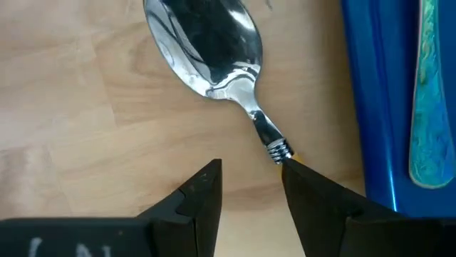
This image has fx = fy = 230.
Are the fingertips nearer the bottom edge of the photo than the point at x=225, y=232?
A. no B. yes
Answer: A.
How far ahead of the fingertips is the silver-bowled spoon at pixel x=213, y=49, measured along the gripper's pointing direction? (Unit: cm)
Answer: 1.9cm
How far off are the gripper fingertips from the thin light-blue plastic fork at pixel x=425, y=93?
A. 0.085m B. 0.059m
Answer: A.
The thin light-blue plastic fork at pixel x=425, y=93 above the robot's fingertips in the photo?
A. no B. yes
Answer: B.
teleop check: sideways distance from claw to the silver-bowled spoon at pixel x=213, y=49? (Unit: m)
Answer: 0.018m to the left
